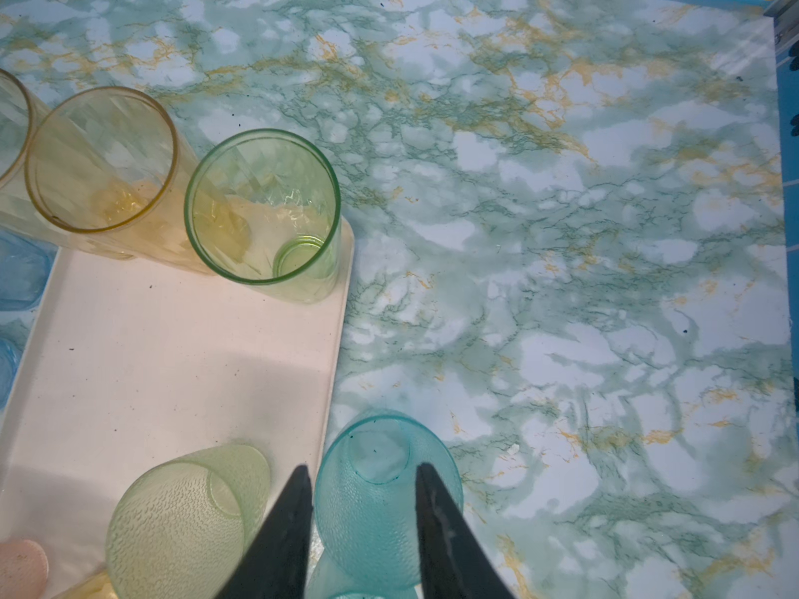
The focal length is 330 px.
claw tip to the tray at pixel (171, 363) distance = 26 cm
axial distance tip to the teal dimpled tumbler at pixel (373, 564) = 3 cm
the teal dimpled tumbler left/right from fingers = right: 1 cm
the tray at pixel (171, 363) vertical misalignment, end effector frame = down: 10 cm
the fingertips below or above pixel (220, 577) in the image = above
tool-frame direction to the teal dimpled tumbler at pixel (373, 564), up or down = down
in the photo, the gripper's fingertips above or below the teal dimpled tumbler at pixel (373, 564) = above
